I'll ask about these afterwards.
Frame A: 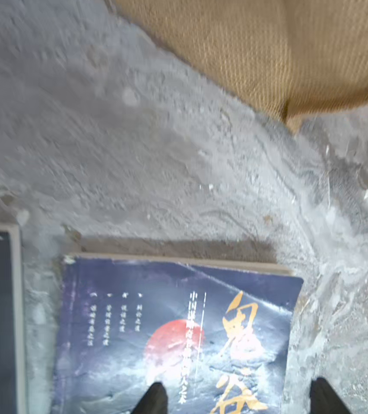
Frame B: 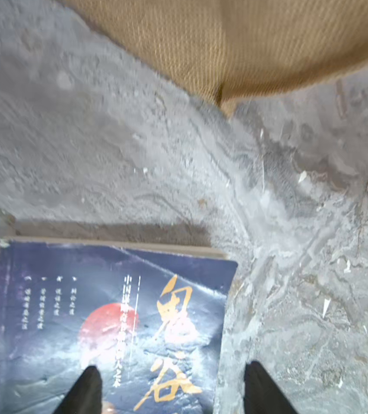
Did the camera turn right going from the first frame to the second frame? yes
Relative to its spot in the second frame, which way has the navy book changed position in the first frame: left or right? right
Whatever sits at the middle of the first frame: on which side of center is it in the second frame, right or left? left
